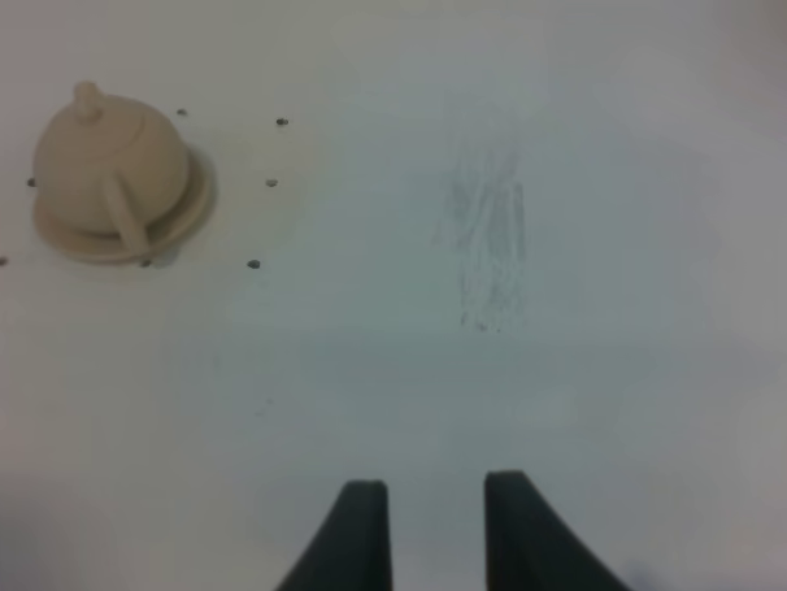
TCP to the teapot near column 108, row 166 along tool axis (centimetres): 34.9
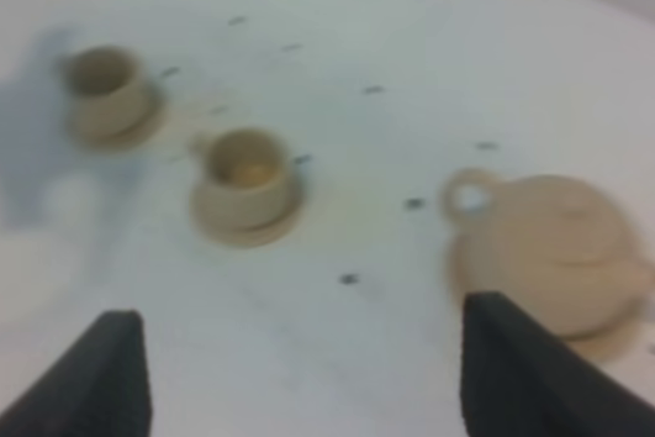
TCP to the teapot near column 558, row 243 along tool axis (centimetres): 22.2
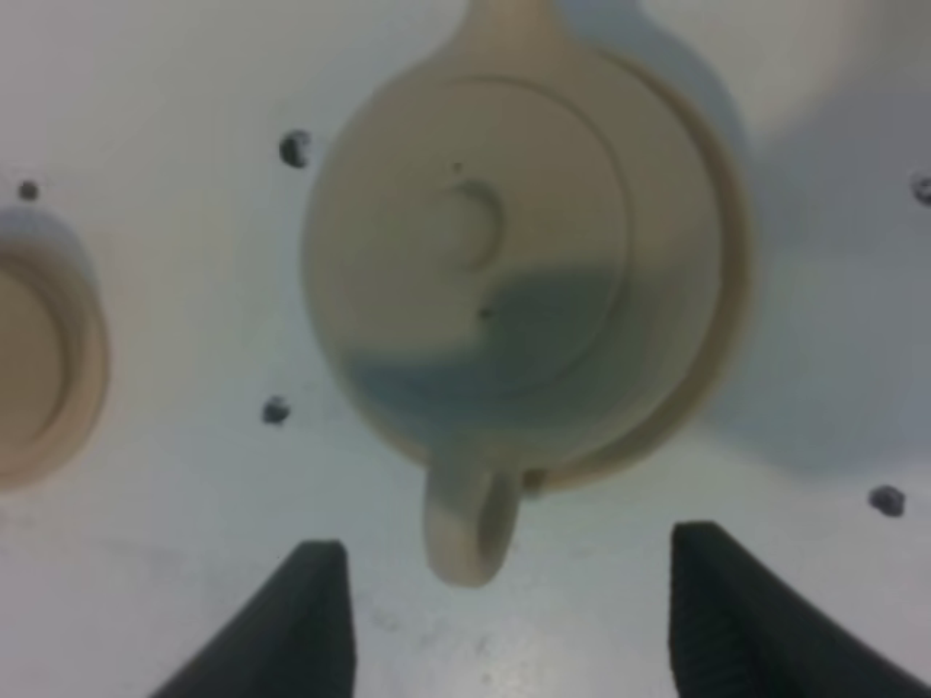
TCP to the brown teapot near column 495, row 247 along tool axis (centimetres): 5.3
